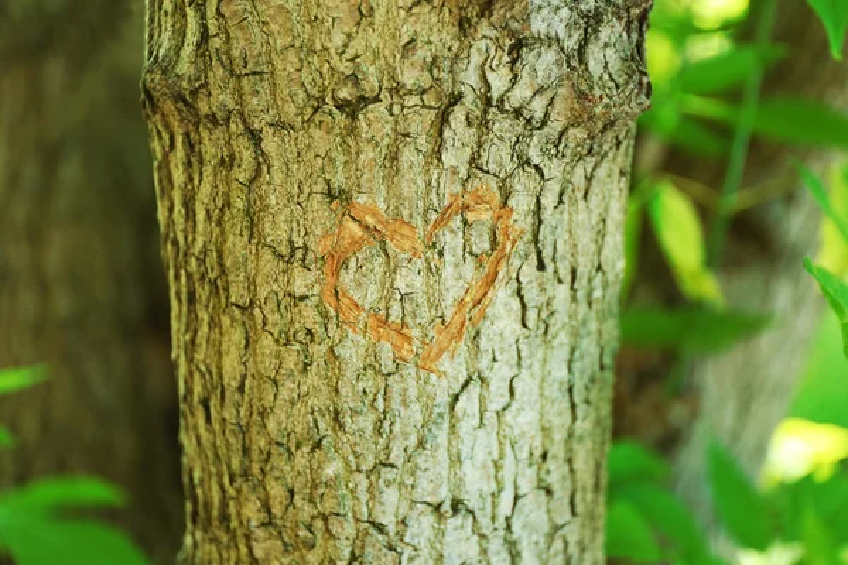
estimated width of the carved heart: 9.0 cm
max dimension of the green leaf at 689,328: 10.3 cm
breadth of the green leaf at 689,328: 3.0 cm
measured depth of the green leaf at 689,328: 90.3 cm
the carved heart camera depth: 55.1 cm
